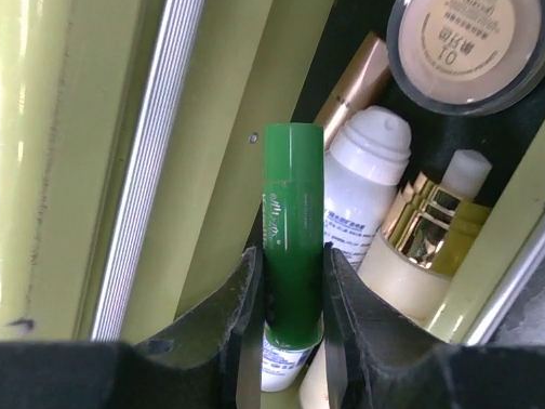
> Give the depth of the round peach compact @ (472, 26) relative to the camera.
17 centimeters
> Tell me the distance from the viewpoint to the green disc @ (293, 194).
13 centimeters
> Depth of the beige gold-capped bottle @ (417, 242) from the viewer?
18 centimeters
> What's the distance to the white tube @ (361, 183) from the camera position?
20 centimeters
> the camera and the spot at (404, 196) more than 31 centimeters apart? Reply YES or NO.
NO
> Where along the depth axis is the spot at (464, 273), counting from the camera?
15 centimeters
